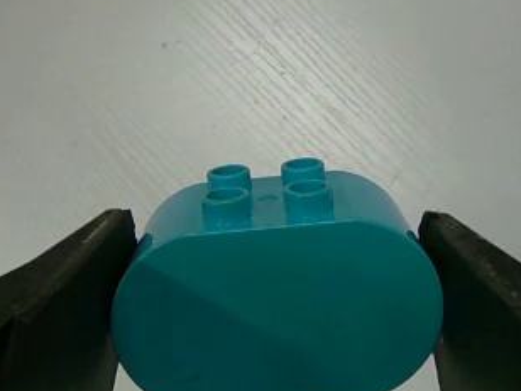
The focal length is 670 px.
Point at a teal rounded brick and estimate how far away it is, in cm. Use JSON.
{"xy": [278, 313], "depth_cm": 12.5}
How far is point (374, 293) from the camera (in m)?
0.124
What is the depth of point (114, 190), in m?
0.326
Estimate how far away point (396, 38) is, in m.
0.344
